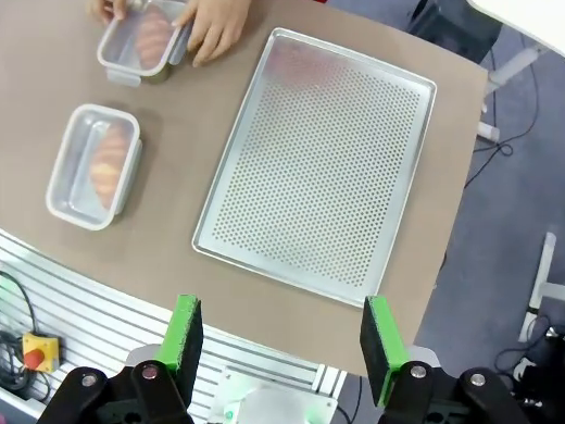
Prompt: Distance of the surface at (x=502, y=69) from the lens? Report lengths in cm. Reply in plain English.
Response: Roughly 101.2 cm.

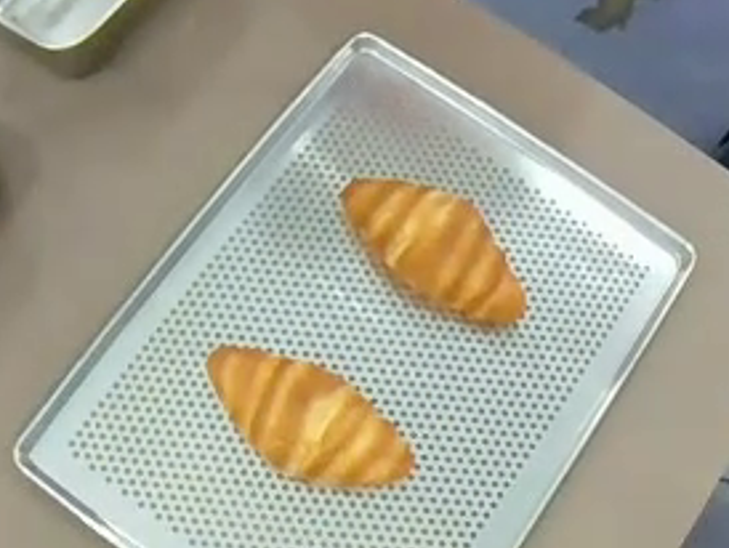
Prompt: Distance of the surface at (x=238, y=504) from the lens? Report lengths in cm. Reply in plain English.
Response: Roughly 60.9 cm.

